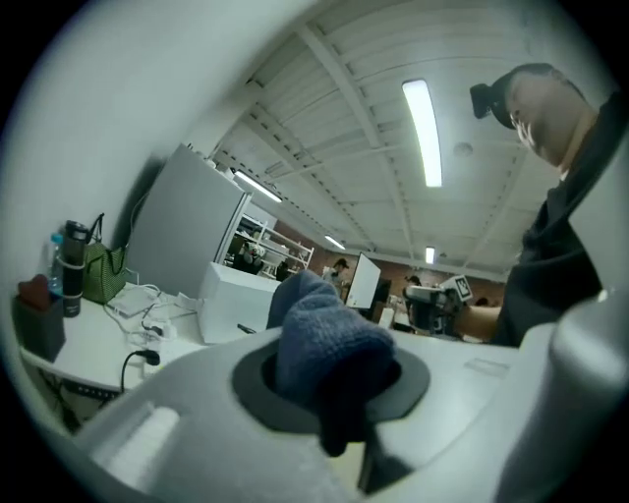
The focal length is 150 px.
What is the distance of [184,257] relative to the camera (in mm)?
638

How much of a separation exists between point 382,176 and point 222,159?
3.315 meters

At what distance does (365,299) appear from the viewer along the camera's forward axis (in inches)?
104.37

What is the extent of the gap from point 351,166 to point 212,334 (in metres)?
2.545

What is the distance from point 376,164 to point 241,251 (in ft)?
8.079

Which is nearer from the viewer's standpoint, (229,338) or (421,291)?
(421,291)

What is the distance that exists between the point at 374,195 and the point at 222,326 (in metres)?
2.952

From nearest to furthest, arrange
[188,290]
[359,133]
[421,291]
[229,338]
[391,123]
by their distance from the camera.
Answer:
[421,291] < [229,338] < [188,290] < [391,123] < [359,133]

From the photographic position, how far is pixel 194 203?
24.87 inches

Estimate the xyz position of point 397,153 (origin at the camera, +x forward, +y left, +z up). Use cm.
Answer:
(159.3, -99.1, 126.4)

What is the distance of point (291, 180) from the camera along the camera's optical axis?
3056 mm

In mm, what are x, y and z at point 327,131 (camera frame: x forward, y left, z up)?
(1633, -87, 1578)

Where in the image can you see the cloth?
(319, 339)

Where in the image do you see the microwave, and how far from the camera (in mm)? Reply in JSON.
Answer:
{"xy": [236, 293], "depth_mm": 461}

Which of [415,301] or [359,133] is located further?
[359,133]

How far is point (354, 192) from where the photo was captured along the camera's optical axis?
2797mm

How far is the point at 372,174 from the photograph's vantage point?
7.050ft

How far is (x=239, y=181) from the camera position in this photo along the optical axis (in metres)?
3.182

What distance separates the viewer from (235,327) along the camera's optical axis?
18.58 inches
